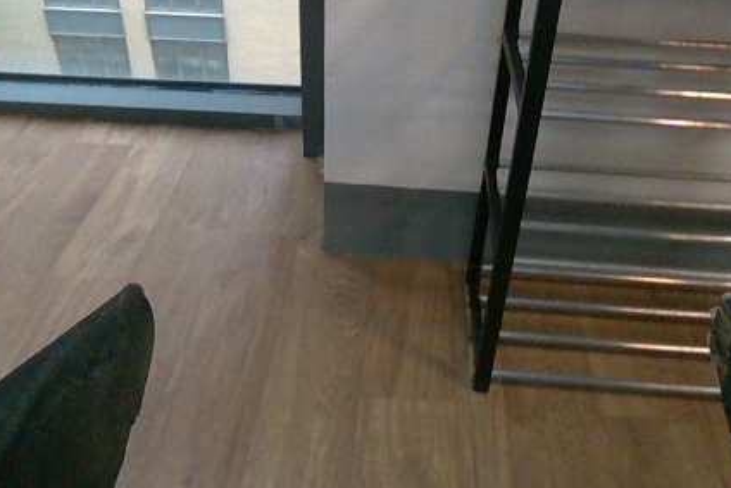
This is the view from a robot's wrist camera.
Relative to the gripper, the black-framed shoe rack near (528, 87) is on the right.
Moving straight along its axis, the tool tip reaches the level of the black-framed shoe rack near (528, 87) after 39.2 cm.
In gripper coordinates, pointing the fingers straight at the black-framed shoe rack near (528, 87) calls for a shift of 11.3 cm to the right and 13.4 cm down.
